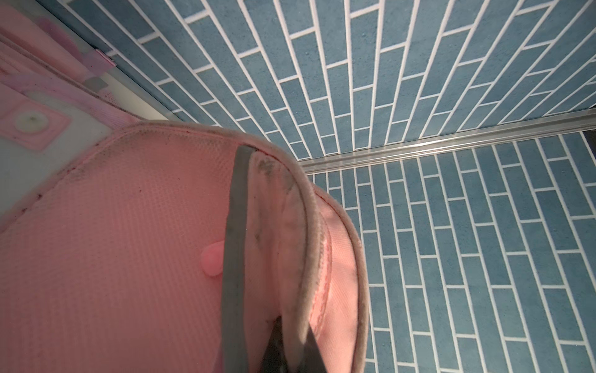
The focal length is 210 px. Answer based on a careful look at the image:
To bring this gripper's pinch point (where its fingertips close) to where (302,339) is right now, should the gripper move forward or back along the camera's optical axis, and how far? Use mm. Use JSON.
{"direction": "back", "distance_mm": 21}

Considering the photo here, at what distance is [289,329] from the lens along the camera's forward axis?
0.073m

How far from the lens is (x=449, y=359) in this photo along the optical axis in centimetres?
44.9

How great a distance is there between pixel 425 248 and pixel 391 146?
26.0cm

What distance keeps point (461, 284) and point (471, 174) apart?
25.2cm

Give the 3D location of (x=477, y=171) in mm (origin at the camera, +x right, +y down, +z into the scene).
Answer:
(466, -74, 517)

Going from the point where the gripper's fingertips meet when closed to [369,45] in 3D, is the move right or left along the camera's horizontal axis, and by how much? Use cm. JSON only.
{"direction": "right", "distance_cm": 11.9}

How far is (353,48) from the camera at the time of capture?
0.315 meters

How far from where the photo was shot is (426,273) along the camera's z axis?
500 millimetres

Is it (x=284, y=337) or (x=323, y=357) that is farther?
(x=323, y=357)

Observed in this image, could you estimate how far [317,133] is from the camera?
51.6 cm

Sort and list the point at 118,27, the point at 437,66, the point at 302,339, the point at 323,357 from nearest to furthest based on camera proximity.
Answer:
the point at 302,339, the point at 323,357, the point at 118,27, the point at 437,66

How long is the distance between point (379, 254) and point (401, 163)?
242 mm

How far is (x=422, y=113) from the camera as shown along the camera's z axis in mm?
457

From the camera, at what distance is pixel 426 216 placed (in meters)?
0.529

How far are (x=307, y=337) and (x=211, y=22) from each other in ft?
1.159

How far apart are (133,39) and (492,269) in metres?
0.776

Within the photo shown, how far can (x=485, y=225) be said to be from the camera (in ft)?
1.593

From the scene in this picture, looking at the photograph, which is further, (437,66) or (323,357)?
(437,66)

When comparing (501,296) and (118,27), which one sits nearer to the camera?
(118,27)

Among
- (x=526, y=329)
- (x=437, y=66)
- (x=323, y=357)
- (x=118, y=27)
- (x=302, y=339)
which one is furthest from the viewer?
(x=526, y=329)

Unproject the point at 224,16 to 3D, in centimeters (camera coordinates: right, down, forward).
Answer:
(-8.5, -22.6, 27.0)

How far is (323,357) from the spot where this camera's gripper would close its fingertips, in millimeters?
35

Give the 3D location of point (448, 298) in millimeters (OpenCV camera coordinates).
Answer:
(361, 200, 475)

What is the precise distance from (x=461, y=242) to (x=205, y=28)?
63.9cm

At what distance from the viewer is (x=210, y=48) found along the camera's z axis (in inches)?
12.15

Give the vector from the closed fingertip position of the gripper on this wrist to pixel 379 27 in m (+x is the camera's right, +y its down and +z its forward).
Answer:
(0.124, -0.277, 0.194)
